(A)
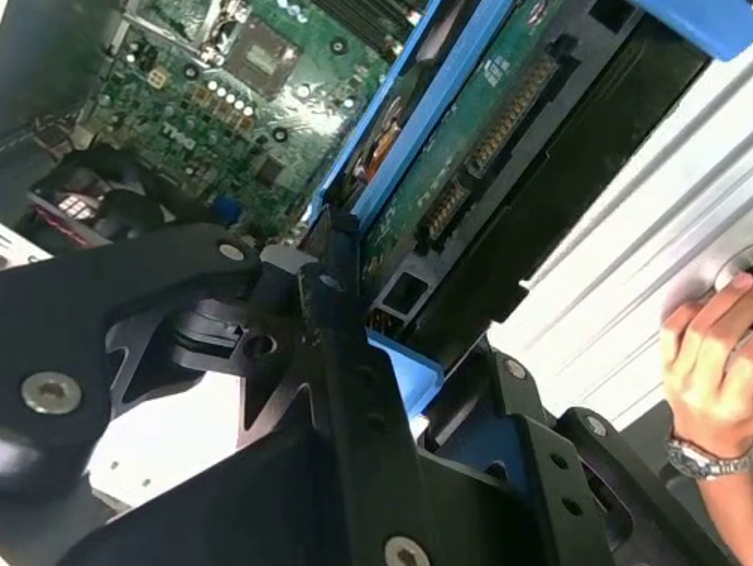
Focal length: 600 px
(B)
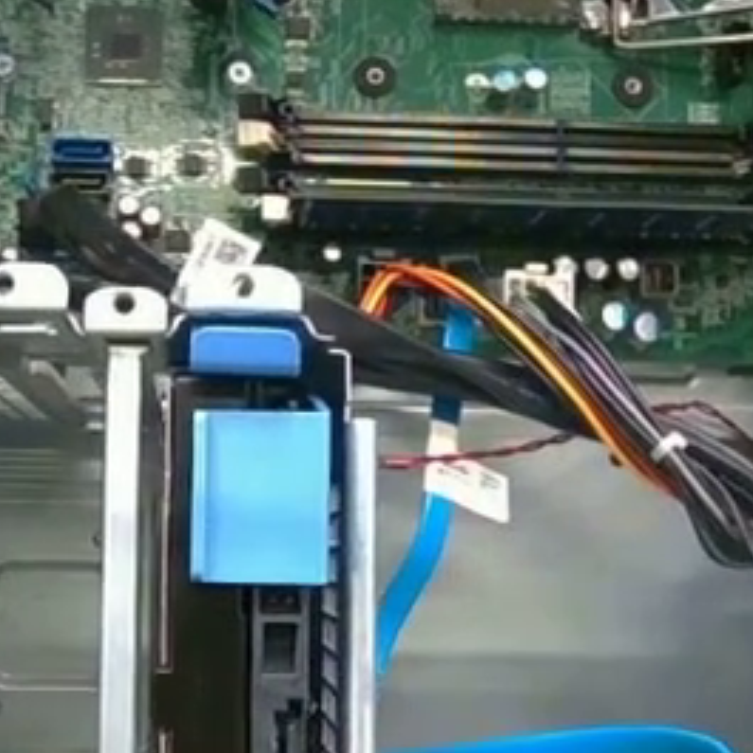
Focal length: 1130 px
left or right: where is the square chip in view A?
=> left
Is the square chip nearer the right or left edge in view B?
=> left
